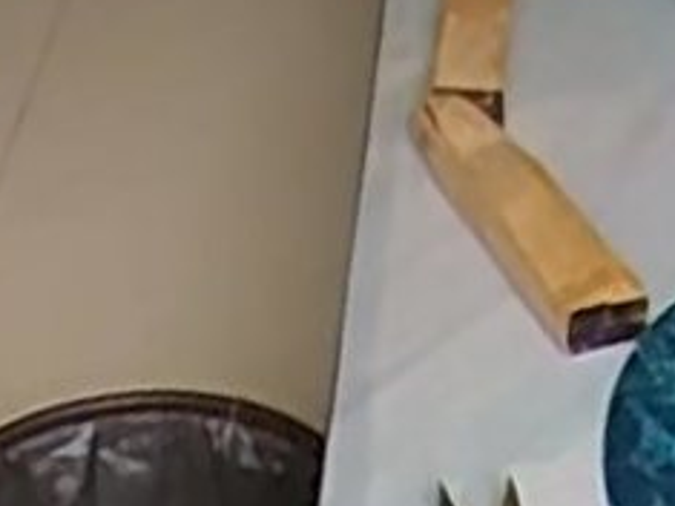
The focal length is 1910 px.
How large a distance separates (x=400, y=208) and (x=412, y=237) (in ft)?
0.140

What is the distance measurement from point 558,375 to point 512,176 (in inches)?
5.35

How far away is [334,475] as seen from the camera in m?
0.810

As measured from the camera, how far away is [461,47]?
3.563 ft

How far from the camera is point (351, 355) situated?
0.870 metres

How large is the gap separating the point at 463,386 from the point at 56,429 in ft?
0.920

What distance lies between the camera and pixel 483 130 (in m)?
1.017

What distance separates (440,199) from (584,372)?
153 mm

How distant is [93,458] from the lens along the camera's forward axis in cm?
105.2

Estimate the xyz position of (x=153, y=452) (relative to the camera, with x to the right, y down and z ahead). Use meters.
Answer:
(-0.101, 0.109, 1.059)

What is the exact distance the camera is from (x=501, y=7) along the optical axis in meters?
1.140

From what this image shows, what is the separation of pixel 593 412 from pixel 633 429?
2.0cm

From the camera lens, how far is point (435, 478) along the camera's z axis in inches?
31.51

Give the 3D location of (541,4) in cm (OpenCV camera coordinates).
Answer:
(12.6, -15.3, 117.2)

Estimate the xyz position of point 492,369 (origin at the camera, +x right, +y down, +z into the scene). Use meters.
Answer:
(0.070, 0.053, 0.869)

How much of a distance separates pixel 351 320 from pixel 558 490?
0.147 m

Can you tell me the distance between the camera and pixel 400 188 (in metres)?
1.014

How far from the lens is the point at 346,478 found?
80.6 cm
